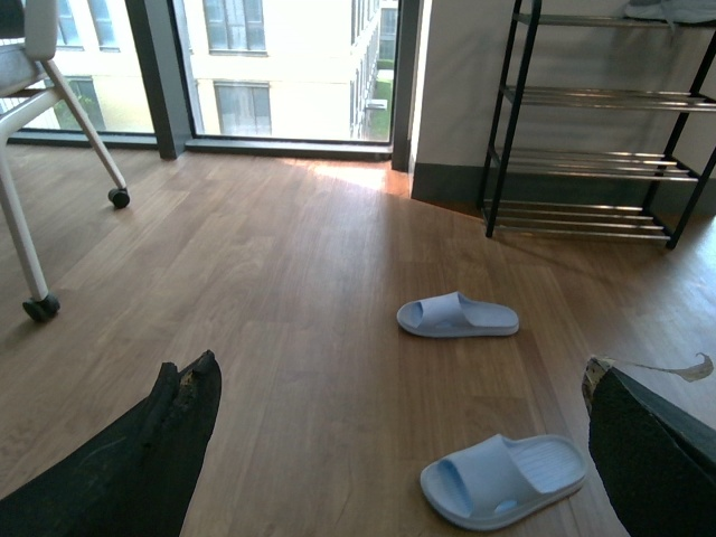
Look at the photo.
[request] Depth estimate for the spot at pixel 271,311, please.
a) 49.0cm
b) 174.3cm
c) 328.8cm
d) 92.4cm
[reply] d
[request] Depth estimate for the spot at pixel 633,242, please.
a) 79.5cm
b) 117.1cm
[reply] b
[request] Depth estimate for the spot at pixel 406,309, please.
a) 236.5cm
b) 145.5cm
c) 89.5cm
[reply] c
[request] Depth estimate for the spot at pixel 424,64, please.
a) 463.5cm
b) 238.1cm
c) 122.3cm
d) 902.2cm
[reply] c
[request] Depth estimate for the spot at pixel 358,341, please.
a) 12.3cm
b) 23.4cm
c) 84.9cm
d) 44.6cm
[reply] c
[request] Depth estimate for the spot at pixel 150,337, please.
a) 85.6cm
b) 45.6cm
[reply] a
